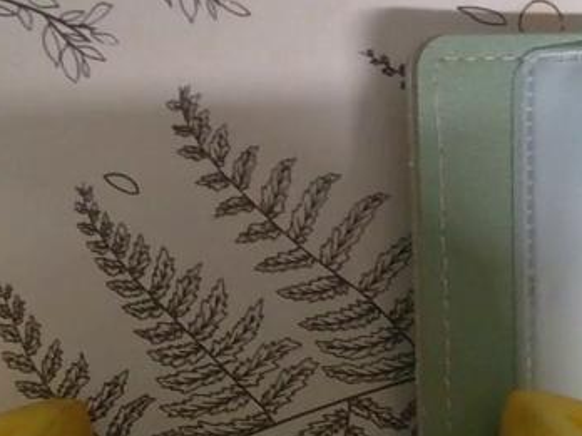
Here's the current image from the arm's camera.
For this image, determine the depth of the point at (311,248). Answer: 9.8 cm
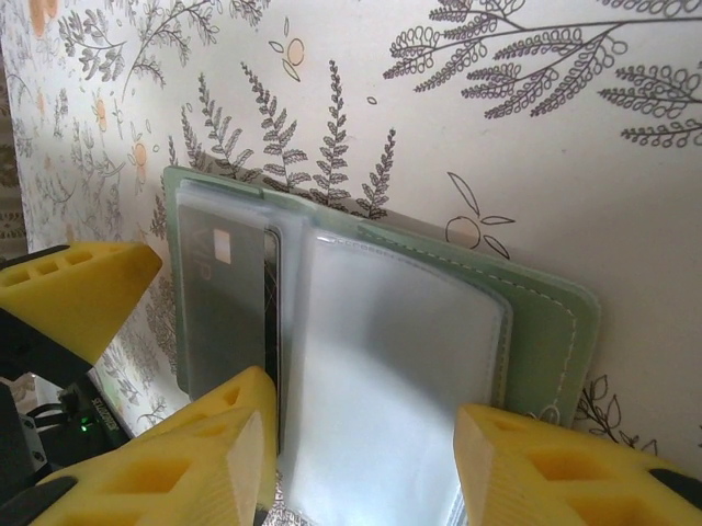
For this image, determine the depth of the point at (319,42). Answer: 11.6 cm
